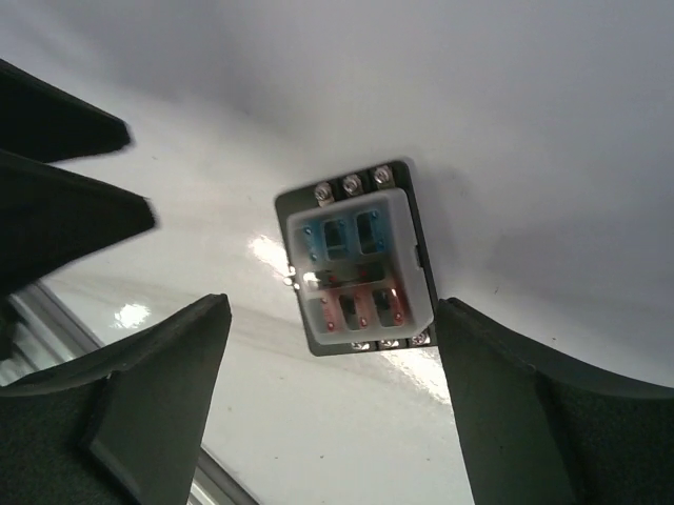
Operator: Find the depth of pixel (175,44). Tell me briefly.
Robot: That's 0.225 m.
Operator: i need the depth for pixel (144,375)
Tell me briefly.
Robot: Pixel (144,375) sits about 0.084 m away.
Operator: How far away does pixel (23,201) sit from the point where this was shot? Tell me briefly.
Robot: Pixel (23,201) sits about 0.124 m away.
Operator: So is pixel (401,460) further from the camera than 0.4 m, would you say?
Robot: no
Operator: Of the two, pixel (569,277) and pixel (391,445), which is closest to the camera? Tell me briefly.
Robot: Going with pixel (569,277).
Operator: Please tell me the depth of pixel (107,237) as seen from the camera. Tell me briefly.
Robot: Looks like 0.145 m.
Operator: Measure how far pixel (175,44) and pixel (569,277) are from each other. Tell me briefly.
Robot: 0.228 m
